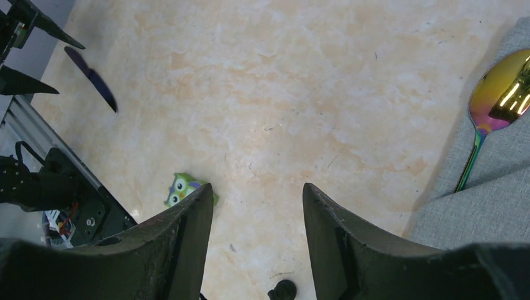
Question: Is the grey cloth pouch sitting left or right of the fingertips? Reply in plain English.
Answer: For the grey cloth pouch, it's right.

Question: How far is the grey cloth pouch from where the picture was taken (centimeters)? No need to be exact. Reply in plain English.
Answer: 22 cm.

